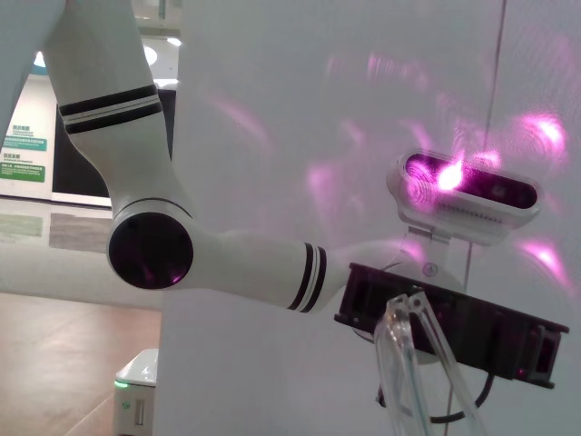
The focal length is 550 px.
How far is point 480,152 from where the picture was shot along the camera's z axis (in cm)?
68.5

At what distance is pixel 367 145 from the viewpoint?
70.1cm

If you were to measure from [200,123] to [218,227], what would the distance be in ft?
0.454

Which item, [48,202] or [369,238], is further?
[48,202]

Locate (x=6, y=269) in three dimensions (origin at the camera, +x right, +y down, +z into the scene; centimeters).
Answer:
(-210.5, 36.0, 403.1)

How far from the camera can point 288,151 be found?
0.714 m

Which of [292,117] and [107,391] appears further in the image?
[107,391]

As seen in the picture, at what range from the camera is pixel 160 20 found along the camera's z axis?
3047 millimetres

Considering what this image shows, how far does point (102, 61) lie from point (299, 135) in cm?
36.2

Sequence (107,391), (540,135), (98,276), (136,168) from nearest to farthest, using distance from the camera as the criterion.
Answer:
(136,168) → (540,135) → (107,391) → (98,276)

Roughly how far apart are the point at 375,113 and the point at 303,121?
9.2cm

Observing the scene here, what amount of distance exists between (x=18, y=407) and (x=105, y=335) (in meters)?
0.872

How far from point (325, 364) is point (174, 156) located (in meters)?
0.340

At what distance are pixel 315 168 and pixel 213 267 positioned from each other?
33.0cm

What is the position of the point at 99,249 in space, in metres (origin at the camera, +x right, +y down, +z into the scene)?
(-1.588, 0.238, 4.451)

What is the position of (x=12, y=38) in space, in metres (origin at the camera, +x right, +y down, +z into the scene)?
(-0.139, -0.089, 0.271)

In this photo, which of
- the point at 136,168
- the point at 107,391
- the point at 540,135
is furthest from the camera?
the point at 107,391

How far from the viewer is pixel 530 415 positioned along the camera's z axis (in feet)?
2.310

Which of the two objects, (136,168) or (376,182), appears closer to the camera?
(136,168)

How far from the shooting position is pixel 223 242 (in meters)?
0.418

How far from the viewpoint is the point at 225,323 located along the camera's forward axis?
0.736 meters

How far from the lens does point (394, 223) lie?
70.6 cm

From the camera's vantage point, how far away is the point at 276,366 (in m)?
0.733
